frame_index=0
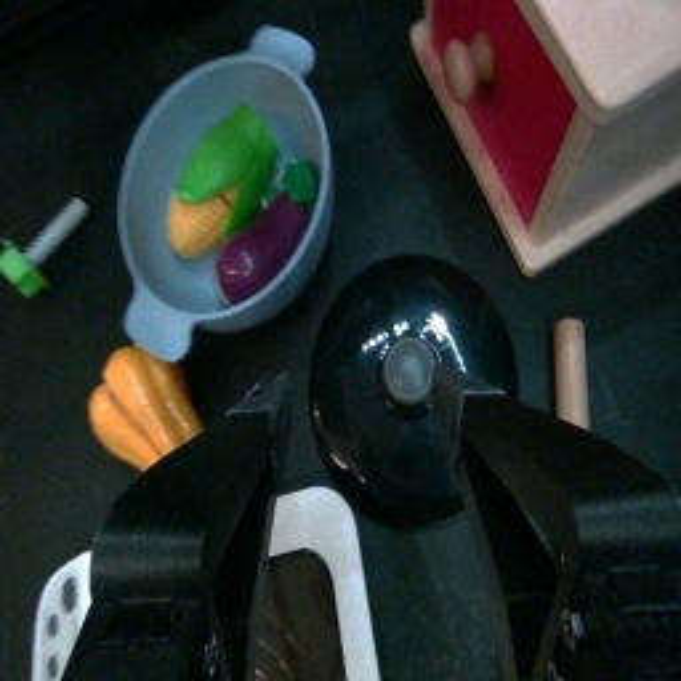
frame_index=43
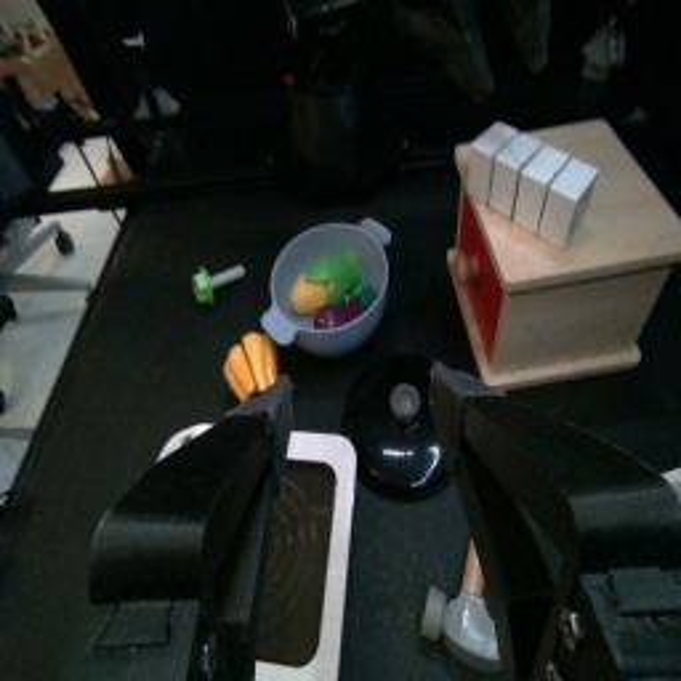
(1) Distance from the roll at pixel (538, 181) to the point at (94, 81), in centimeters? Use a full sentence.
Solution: Measured in 3D, the distance from the point at (94, 81) to the roll at pixel (538, 181) is 81.2 cm.
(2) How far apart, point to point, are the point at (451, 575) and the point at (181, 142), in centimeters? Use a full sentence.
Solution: The Euclidean distance from the point at (451, 575) to the point at (181, 142) measures 65.1 cm.
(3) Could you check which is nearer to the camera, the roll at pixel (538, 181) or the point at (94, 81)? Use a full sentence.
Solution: In the comparison between the roll at pixel (538, 181) and the point at (94, 81), the closer to the camera is the roll at pixel (538, 181).
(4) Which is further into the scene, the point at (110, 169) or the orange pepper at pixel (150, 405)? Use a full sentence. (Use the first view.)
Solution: Of the point at (110, 169) and the orange pepper at pixel (150, 405), the more distant from the viewpoint is the point at (110, 169).
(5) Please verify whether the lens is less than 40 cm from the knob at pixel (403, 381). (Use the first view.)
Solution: yes
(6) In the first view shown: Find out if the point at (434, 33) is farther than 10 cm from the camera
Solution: yes
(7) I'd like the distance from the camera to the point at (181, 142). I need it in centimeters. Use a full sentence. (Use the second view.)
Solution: The point at (181, 142) has a depth from the camera of 70.4 cm.
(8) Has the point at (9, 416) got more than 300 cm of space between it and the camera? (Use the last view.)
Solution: no
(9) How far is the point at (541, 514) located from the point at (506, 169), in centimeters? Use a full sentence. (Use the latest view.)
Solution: The point at (541, 514) and the point at (506, 169) are 29.9 cm apart.
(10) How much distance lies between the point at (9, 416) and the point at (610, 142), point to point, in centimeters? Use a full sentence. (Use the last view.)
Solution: In the real scene, the point at (9, 416) and the point at (610, 142) are separated by 155.7 cm, point to point.
